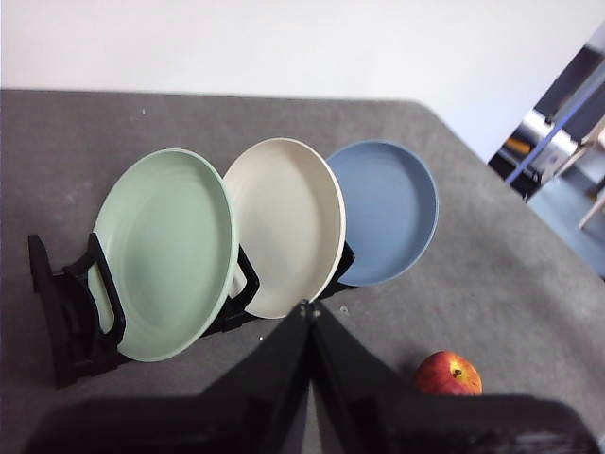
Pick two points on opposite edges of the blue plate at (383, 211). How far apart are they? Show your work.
Real size ≈ 18.2 cm
Edges: (379, 141), (393, 278)
Size in the image = √((393 − 379)² + (278 − 141)²) = 138 px
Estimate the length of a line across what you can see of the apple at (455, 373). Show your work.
Real size ≈ 7.2 cm
Edges: (415, 373), (478, 373)
Size in the image = 478 − 415 = 63 px
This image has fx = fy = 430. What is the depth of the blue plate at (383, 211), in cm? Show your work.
Depth = focal length × real size ÷ size in the image = 430 × 18.2 ÷ 138 = 56.7 cm
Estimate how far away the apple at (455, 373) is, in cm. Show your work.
Depth = focal length × real size ÷ size in the image = 430 × 7.2 ÷ 63 = 49.1 cm
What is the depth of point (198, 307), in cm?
37.4
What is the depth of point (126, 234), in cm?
45.1
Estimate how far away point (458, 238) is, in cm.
78.5
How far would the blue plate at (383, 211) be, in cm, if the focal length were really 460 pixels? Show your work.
Depth = focal length × real size ÷ size in the image = 460 × 18.2 ÷ 138 = 60.7 cm
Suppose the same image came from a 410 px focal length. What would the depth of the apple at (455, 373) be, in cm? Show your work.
Depth = focal length × real size ÷ size in the image = 410 × 7.2 ÷ 63 = 46.9 cm
